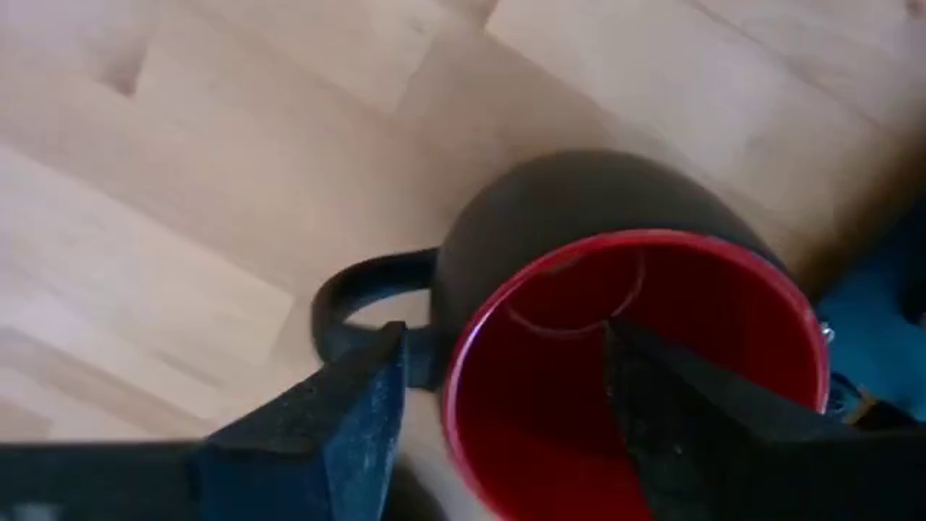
How far must the end effector move forward until its tips are level with the red-lined mug @ [543, 384]?
(A) 8.7 cm
(B) 4.6 cm
(C) 16.4 cm
B
Estimate the left/right move needed to align the gripper with the red-lined mug @ [543, 384]. In cm, please.
Right 1.8 cm
Gripper-frame vertical error to the red-lined mug @ [543, 384]?
(A) up 4.4 cm
(B) down 4.4 cm
B
